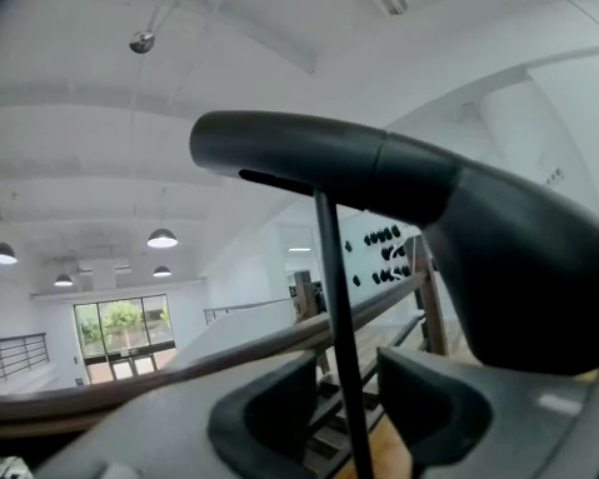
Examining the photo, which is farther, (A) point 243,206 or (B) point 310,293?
(A) point 243,206

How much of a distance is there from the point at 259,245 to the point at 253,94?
2.408 metres

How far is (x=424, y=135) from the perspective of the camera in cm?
273.7

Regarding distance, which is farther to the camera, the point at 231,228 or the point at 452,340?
the point at 231,228

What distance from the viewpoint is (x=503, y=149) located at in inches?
63.94

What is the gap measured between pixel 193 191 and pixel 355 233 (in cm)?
371.5

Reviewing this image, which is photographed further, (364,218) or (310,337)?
(364,218)

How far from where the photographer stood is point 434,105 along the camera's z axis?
1.072 metres

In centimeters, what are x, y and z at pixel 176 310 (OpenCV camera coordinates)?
(-434.8, 234.3, 598.5)

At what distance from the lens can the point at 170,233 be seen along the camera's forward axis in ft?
10.523

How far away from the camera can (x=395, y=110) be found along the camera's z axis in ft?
4.129

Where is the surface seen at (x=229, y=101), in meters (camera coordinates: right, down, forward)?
(-1.091, -2.003, 2.491)

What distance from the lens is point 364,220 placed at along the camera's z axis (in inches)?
147.70

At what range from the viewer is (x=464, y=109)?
203.9 centimetres

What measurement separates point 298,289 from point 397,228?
2211 mm

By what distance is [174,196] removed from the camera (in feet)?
13.253

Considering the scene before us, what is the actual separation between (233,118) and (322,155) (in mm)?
72

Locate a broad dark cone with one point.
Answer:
(533, 278)
